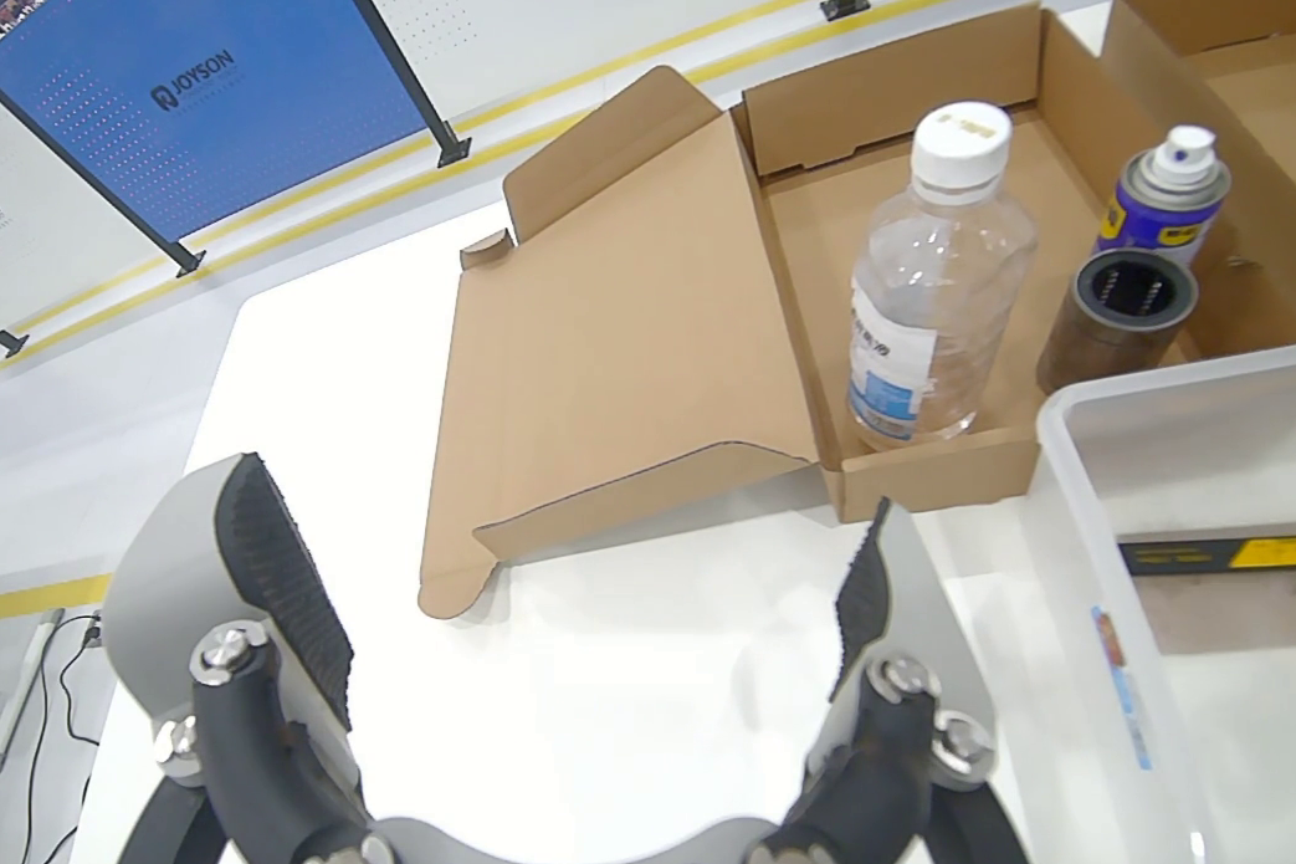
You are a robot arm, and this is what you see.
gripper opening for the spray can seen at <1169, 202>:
0.04 meters
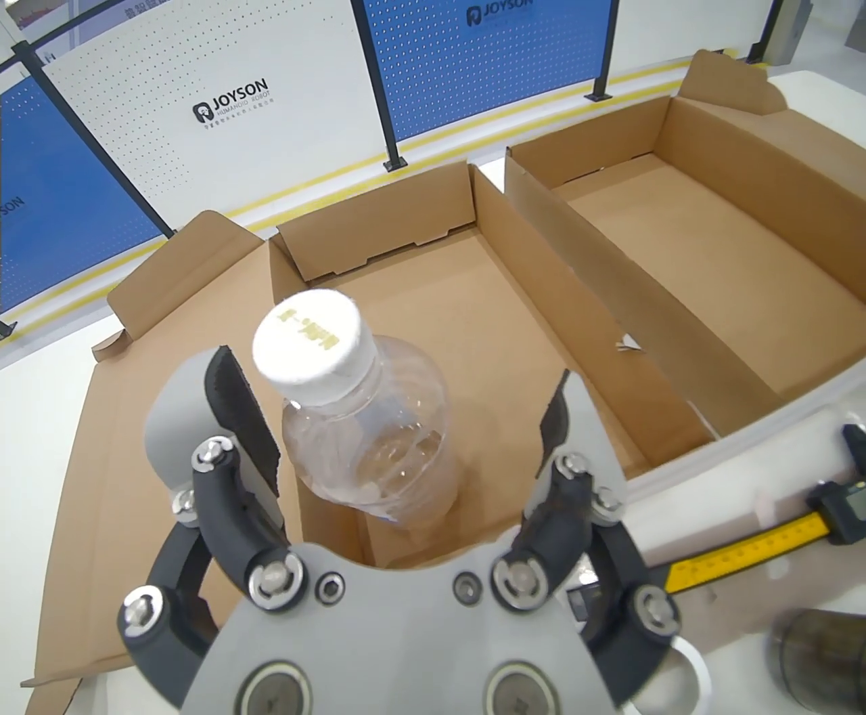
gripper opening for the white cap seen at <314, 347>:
0.03 meters
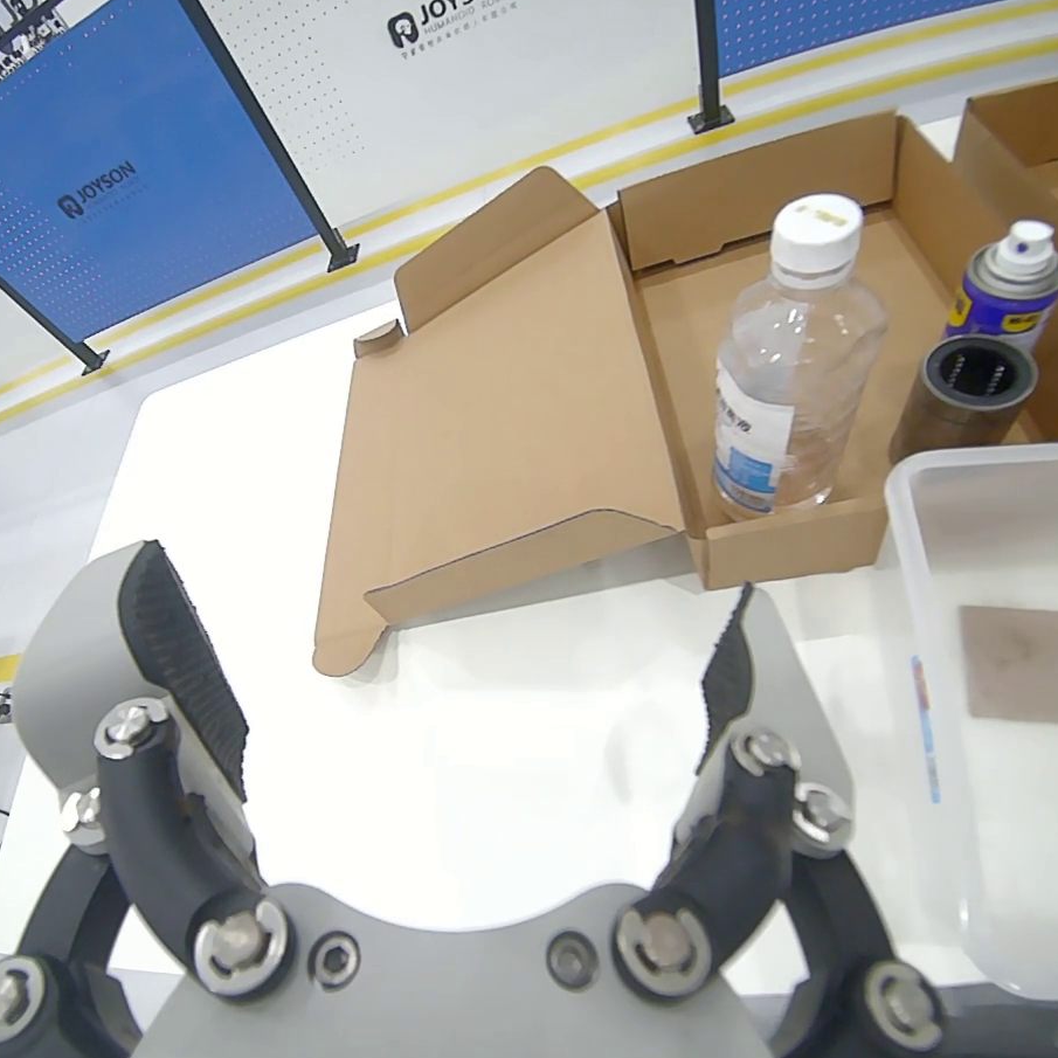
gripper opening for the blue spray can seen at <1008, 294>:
0.04 meters
